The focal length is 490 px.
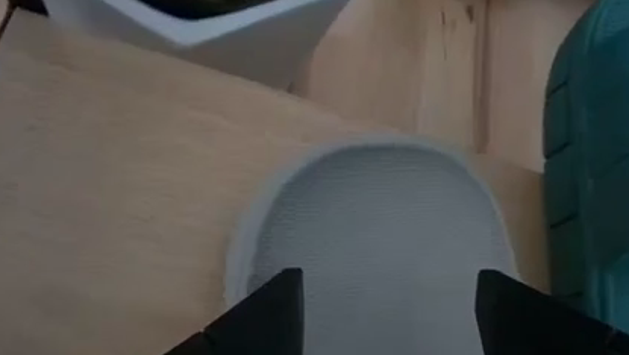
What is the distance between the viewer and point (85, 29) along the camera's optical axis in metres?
0.152

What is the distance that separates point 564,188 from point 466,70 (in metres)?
0.228

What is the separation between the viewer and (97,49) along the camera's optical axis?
150mm

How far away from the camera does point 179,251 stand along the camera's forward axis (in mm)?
137

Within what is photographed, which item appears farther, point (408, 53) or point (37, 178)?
point (408, 53)

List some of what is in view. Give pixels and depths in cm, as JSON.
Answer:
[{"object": "light grey slide", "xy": [382, 258], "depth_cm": 14.0}]

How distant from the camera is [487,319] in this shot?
0.314ft

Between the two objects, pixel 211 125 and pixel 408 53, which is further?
pixel 408 53

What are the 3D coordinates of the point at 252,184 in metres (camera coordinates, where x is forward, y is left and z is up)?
(0.147, 0.018, -0.002)

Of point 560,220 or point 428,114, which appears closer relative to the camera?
point 560,220

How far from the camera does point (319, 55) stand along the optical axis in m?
0.342

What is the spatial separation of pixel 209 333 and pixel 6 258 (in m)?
0.083

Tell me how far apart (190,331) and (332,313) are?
0.126 feet

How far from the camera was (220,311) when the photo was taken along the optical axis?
13.4cm

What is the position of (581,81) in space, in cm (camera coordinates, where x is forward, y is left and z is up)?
(16.1, -9.0, 3.2)

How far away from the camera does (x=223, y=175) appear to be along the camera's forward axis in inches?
5.76

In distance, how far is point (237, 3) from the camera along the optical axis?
17.7cm

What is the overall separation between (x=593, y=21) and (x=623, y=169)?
6.2 cm
